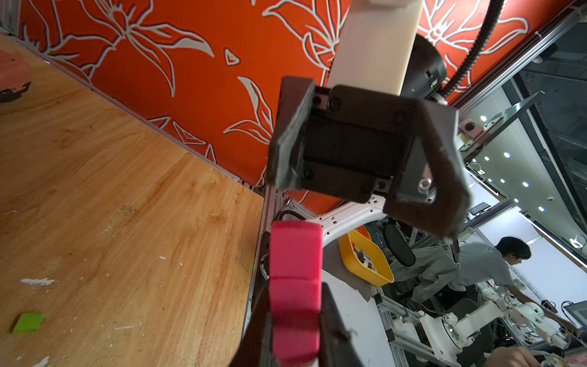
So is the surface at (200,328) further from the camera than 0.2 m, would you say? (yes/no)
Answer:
yes
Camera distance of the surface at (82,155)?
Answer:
0.385 m
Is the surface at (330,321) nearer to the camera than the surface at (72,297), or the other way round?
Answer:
the surface at (330,321)
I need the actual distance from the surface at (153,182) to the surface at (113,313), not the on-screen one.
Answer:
0.242 m
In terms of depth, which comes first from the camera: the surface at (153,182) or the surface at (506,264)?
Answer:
the surface at (153,182)
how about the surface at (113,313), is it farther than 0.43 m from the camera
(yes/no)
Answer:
no
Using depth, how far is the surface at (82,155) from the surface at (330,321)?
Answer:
0.527 m
